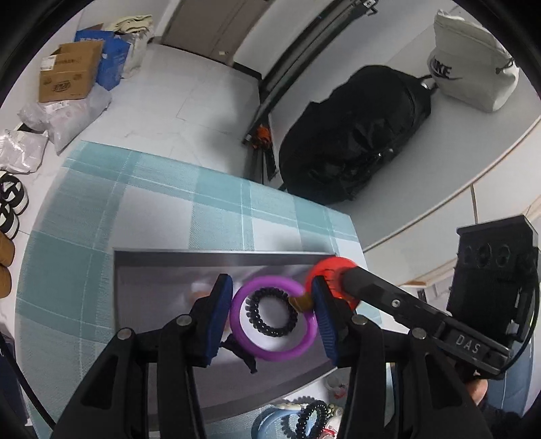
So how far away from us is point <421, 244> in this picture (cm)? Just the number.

51.3

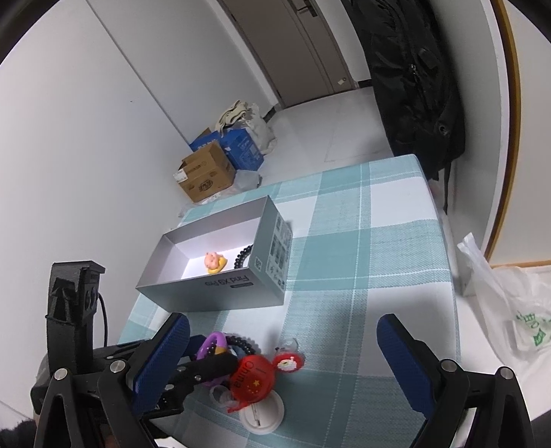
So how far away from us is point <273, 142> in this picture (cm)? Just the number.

170.4

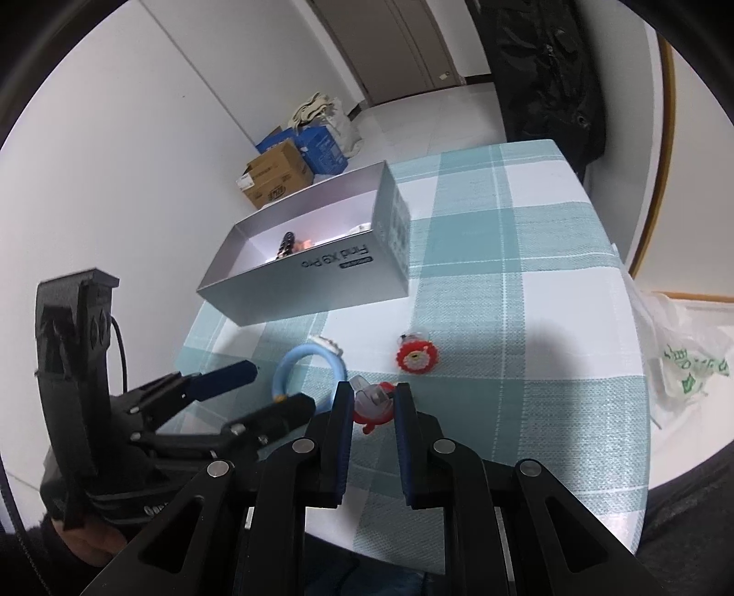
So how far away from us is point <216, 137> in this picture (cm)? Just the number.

91.7

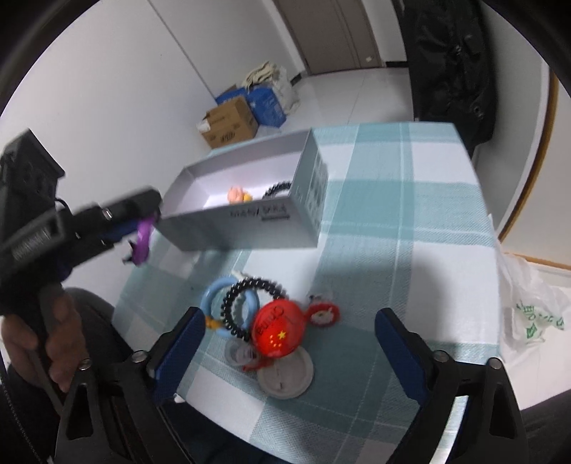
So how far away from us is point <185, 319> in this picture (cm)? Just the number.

9.0

